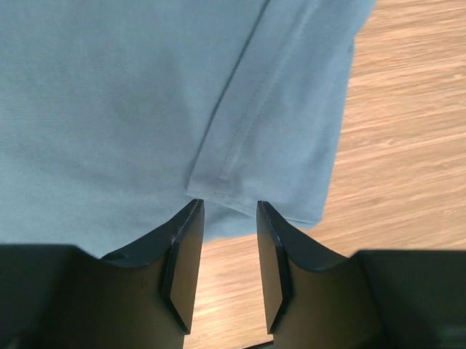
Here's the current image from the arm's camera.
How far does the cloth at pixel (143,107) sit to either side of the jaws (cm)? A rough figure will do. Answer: left: 5 centimeters
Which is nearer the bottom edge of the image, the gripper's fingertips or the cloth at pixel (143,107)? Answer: the gripper's fingertips
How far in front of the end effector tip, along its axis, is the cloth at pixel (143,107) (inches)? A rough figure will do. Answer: about 2 inches
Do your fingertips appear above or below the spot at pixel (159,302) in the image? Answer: above
